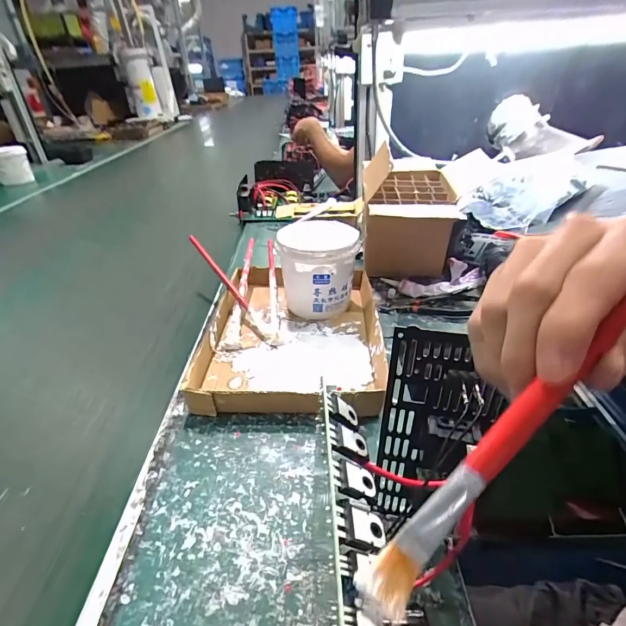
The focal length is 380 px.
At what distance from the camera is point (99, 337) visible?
2.11 meters

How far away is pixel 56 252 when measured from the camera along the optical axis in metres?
1.80

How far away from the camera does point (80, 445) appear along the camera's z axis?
1.92 m

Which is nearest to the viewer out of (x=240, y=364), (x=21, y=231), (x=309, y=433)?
(x=309, y=433)

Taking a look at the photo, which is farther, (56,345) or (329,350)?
(56,345)

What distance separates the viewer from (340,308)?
592mm

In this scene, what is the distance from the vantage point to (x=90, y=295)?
79.42 inches

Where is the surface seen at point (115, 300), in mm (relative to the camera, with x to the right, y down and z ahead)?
(-1096, -68, 2099)

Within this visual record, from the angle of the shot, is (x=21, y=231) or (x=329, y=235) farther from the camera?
(x=21, y=231)

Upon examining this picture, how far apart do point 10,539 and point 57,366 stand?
953 mm

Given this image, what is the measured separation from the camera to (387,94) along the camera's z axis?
877 millimetres

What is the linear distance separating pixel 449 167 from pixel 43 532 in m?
1.62

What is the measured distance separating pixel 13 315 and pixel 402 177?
1958mm

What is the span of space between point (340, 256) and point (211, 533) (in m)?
0.36

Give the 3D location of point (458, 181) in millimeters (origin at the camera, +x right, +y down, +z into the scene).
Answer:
(272, -246, 708)

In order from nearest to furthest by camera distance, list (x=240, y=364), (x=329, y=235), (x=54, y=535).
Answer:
(x=240, y=364)
(x=329, y=235)
(x=54, y=535)

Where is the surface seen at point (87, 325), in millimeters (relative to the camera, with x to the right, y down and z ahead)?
(-1223, 69, 2048)

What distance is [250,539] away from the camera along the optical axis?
12.56 inches

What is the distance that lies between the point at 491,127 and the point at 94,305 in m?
2.04

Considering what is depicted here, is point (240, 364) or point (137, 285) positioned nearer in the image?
point (240, 364)

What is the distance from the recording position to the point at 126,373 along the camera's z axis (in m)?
2.08

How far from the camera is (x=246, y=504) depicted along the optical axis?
13.60 inches

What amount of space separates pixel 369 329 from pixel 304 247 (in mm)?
186
